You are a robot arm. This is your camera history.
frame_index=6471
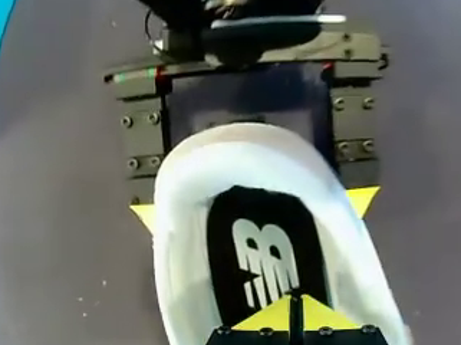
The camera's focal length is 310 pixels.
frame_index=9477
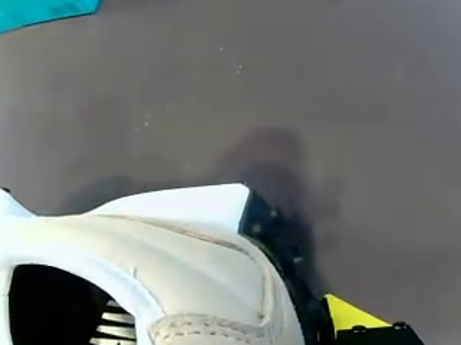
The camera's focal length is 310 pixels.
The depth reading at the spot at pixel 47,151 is 35.3 cm.
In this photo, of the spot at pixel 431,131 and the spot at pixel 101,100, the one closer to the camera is the spot at pixel 431,131.
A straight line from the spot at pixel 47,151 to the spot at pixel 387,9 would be 47.5 cm long.
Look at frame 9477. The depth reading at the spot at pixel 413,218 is 29.3 cm.
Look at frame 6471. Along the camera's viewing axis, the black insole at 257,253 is 14.5 cm out.
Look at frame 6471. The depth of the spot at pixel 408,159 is 17.9 cm.
